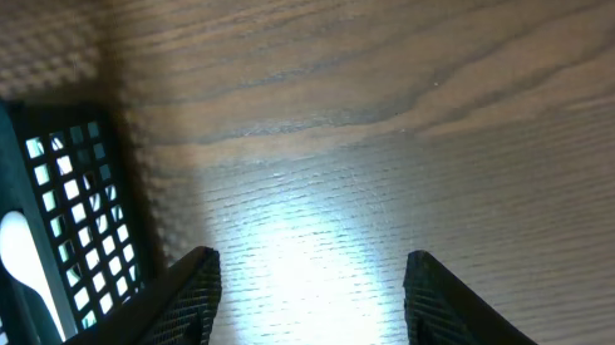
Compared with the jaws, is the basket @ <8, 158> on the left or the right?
Left.
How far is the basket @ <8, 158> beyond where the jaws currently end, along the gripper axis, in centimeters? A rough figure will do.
~7 cm.
